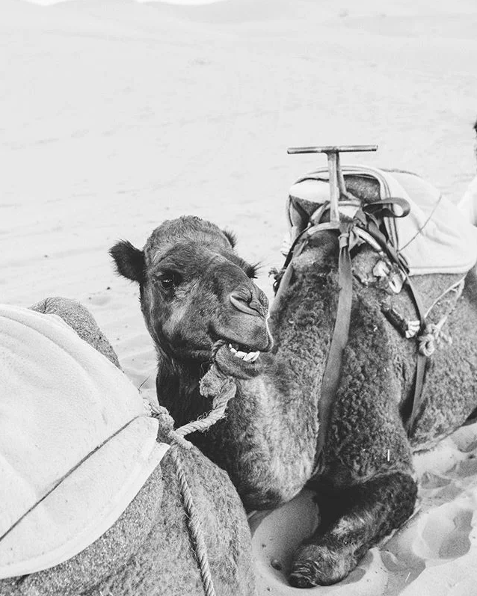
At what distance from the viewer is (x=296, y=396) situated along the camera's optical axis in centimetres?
277

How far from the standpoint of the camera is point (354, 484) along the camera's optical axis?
295 cm

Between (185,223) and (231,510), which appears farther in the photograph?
(185,223)

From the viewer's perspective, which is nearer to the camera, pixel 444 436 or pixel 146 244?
pixel 146 244

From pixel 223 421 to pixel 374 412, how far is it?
2.72 feet

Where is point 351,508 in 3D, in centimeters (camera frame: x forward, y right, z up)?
(283, 46, -86)

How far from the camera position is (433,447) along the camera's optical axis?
3605 mm

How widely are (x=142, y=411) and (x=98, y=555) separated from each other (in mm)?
386

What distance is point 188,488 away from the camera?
1.84 m

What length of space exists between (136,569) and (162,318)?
3.20 ft

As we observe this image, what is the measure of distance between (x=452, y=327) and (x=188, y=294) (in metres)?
1.83

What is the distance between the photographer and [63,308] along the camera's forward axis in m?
2.38

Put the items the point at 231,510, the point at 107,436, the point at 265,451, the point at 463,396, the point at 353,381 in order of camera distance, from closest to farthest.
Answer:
the point at 107,436
the point at 231,510
the point at 265,451
the point at 353,381
the point at 463,396

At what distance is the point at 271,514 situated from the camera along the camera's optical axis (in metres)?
2.96

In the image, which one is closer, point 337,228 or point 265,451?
point 265,451

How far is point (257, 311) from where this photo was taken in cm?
209

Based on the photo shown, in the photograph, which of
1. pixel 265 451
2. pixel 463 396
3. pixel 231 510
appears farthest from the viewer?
pixel 463 396

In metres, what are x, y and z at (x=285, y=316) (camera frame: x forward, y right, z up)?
(3.15, 0.21, -0.08)

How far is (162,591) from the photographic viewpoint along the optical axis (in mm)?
1645

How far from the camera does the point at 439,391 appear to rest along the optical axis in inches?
135

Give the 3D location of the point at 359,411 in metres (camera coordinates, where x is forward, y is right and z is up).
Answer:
(2.92, 0.51, -0.48)

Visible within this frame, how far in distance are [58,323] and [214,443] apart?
0.76m

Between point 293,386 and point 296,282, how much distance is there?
61 centimetres
